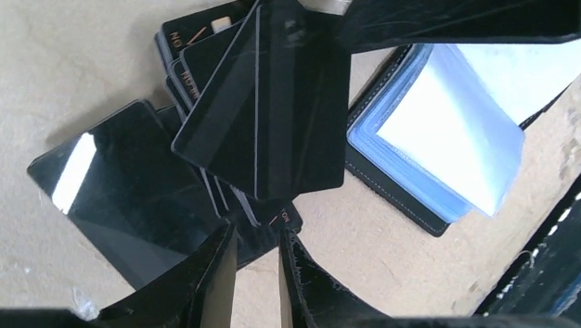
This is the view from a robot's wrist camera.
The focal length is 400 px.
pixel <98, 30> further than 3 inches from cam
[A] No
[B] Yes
B
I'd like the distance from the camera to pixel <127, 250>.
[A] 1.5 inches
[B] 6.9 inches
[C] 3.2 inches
B
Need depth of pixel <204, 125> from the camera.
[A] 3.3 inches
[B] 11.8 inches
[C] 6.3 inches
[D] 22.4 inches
C
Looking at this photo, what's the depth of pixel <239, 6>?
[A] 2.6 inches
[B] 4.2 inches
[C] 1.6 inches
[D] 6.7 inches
D
